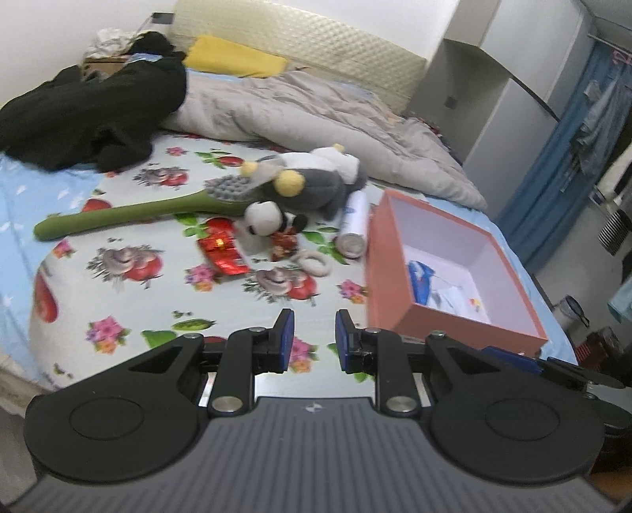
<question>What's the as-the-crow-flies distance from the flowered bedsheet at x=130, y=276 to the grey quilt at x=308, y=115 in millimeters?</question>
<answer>727</answer>
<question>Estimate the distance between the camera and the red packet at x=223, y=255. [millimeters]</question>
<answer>460</answer>
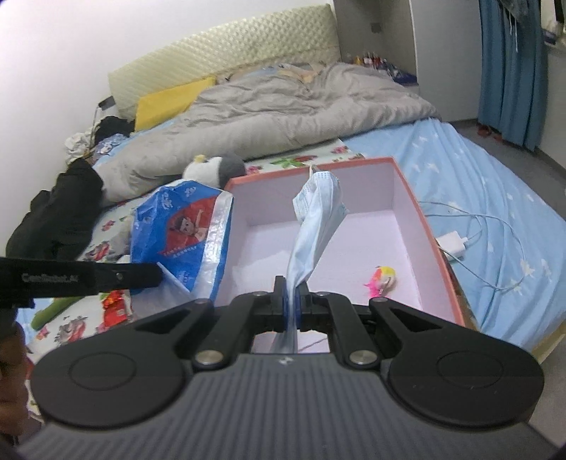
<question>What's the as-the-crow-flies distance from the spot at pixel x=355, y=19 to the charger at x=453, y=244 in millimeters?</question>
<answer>2048</answer>
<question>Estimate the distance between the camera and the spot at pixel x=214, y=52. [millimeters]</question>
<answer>1626</answer>
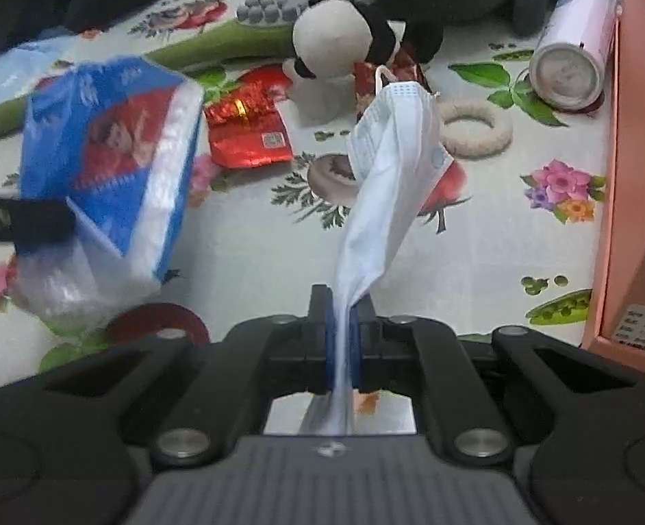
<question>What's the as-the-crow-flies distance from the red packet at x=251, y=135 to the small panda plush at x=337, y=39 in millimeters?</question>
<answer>93</answer>
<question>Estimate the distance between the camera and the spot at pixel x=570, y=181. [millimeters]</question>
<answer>303</answer>
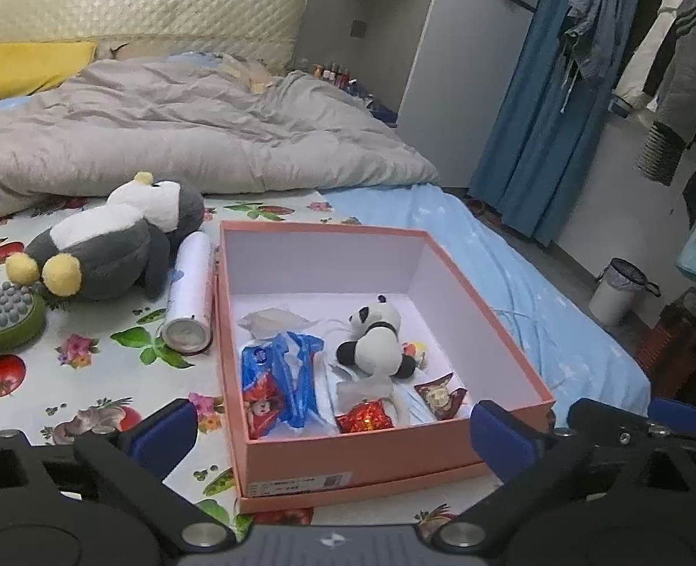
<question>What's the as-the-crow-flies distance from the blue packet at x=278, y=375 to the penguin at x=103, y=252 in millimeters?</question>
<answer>259</answer>
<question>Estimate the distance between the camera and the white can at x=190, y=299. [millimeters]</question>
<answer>515</answer>
